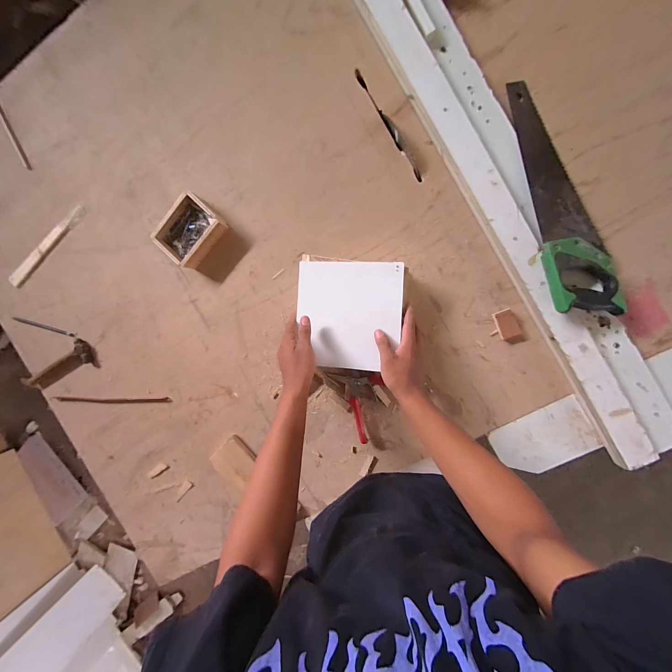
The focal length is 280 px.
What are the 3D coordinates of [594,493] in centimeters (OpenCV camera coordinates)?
(111.9, 68.1, 122.9)

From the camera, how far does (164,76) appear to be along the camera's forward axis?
0.60 meters

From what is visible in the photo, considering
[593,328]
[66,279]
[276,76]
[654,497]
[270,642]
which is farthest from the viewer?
[654,497]

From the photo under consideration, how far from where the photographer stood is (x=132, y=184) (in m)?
0.62

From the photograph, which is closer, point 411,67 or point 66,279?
point 411,67

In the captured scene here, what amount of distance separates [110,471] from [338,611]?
713 mm

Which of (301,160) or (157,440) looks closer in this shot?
(301,160)

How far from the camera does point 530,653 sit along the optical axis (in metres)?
0.19

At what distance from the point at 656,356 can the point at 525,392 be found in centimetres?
22.8

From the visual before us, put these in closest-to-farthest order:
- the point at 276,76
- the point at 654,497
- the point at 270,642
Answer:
the point at 270,642
the point at 276,76
the point at 654,497

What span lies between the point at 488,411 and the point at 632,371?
253mm

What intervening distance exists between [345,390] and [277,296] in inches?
9.82

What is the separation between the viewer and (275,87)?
0.57m

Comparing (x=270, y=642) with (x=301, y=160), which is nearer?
(x=270, y=642)

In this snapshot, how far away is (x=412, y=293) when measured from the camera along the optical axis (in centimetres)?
57.6

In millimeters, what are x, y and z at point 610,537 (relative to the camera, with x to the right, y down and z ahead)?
(1164, 856, 1205)

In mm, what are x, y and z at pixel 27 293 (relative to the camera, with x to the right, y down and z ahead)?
(-748, -103, 690)

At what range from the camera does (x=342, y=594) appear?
0.30 m

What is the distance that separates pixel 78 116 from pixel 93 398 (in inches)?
25.07

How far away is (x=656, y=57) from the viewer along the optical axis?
0.50 meters

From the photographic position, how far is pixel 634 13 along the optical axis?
1.711 ft

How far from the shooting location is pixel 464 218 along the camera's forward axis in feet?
1.81

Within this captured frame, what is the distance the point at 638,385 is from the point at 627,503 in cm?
117.9
